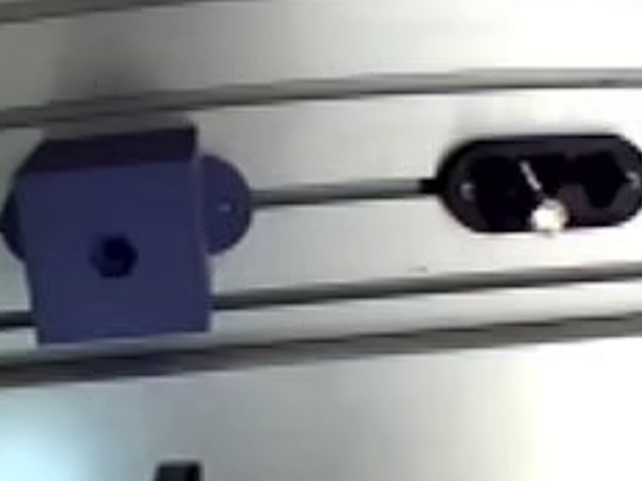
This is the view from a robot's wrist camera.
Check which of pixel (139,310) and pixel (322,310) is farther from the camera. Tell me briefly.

My answer is pixel (322,310).

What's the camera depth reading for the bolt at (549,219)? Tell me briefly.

Maybe 46.3 centimeters.

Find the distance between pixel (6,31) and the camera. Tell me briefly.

About 46.6 centimeters.

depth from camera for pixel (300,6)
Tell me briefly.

Approximately 47.6 centimeters.

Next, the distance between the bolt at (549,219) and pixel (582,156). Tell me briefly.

Looks like 4.8 centimeters.

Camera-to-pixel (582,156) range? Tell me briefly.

Looks like 49.1 centimeters.

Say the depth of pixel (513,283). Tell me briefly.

It's roughly 52.8 centimeters from the lens.

